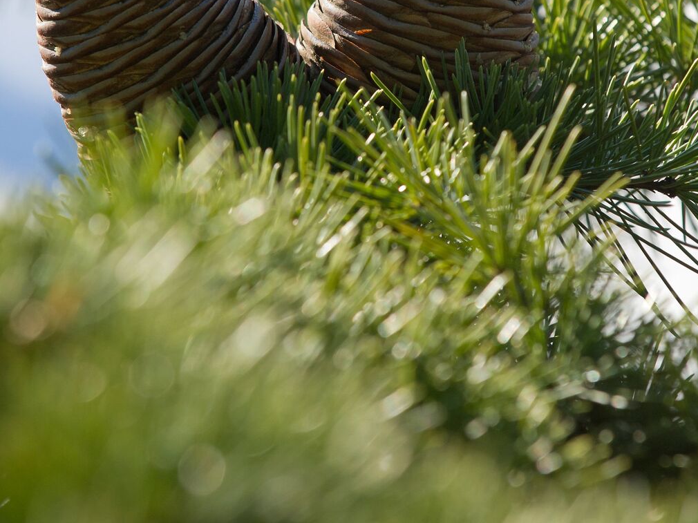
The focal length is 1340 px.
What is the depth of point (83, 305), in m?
0.21
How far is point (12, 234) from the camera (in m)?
0.21
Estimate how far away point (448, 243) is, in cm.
26.7
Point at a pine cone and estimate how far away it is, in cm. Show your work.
Pixel: (142, 18)
Edges: (38, 9), (287, 36)
Size in pixels = √((287 − 38)² + (36 − 9)²) = 250 px
Actual size ≈ 5.6 cm
Depth = focal length × actual size ÷ size in pixels = 1340 × 5.6 ÷ 250 = 30.0 cm
